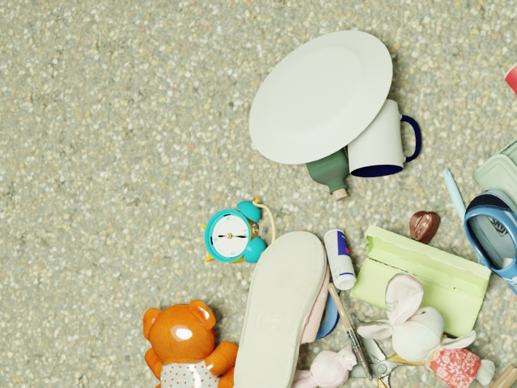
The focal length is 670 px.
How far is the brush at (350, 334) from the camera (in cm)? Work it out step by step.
Edges: (331, 281), (371, 379)
Physical size across the view ≈ 15.4 cm
Apparent size = √((371 - 331)² + (379 - 281)²) = 106 px
Distance = focal length · physical size / apparent size = 670 · 15.4 / 106 = 97.3 cm
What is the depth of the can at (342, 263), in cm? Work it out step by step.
Edges: (332, 229), (347, 290)
Physical size across the view ≈ 9.2 cm
Apparent size = √((347 - 332)² + (290 - 229)²) = 63 px
Distance = focal length · physical size / apparent size = 670 · 9.2 / 63 = 97.8 cm
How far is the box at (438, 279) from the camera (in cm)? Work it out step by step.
Edges: (362, 262), (481, 305)
Physical size across the view ≈ 18.2 cm
Apparent size = √((481 - 362)² + (305 - 262)²) = 127 px
Distance = focal length · physical size / apparent size = 670 · 18.2 / 127 = 96.0 cm
